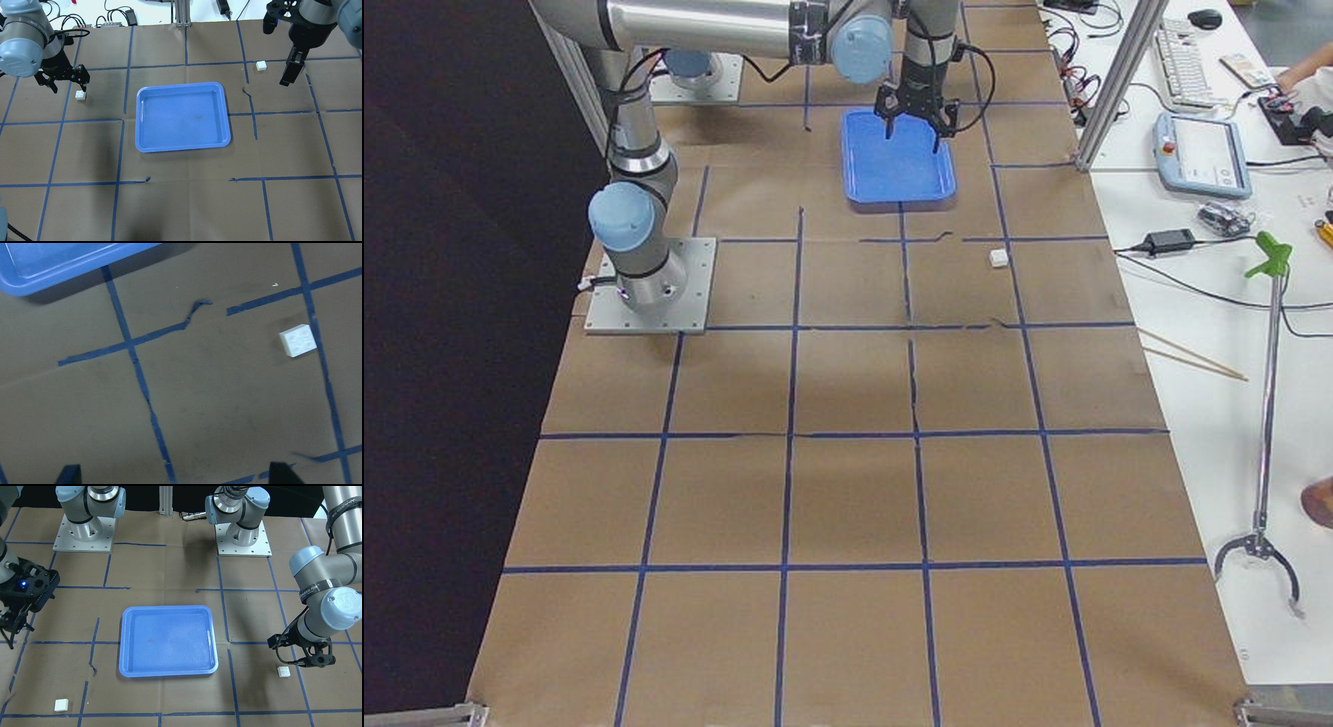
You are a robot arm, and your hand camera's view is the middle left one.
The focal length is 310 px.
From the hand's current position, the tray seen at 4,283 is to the left.
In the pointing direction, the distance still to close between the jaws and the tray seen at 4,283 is 0.231 m.
